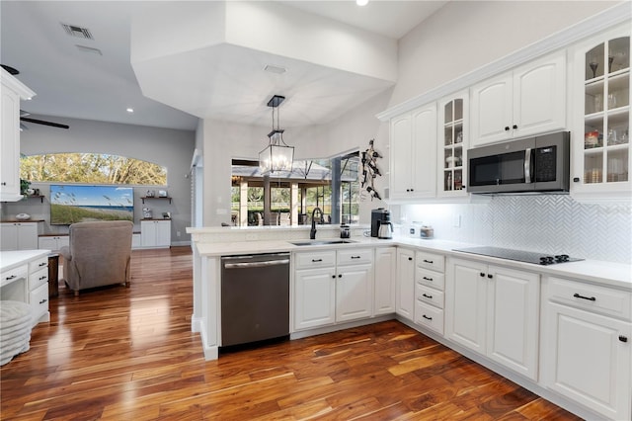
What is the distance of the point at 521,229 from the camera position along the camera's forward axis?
8.62 ft

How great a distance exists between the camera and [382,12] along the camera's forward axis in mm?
3461

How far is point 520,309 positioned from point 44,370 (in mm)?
3593

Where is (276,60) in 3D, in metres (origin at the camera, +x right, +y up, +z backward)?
(-0.44, 1.67, -3.30)

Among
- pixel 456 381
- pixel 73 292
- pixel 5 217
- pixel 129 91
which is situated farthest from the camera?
pixel 5 217

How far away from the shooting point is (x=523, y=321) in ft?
6.69

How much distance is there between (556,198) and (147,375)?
3486 millimetres

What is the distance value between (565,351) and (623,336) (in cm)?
33

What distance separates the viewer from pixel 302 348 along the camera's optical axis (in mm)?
2705

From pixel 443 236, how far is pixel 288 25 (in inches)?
116

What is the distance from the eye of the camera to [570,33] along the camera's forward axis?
196 cm

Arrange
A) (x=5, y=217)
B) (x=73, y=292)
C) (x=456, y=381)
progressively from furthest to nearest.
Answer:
(x=5, y=217) → (x=73, y=292) → (x=456, y=381)

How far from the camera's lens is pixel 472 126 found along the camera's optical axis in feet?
8.71

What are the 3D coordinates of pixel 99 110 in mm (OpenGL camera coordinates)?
(-5358, 2478, -7309)

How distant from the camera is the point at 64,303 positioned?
3871mm

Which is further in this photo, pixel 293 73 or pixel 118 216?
pixel 118 216

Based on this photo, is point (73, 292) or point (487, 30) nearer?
point (487, 30)

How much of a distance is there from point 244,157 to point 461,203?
431 centimetres

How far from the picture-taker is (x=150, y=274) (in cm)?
552

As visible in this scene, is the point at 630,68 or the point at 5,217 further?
the point at 5,217

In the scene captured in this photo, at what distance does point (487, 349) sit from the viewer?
7.52 feet

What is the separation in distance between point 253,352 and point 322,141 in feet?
14.0

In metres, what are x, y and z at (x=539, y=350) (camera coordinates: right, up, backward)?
(1.48, -0.93, -1.96)
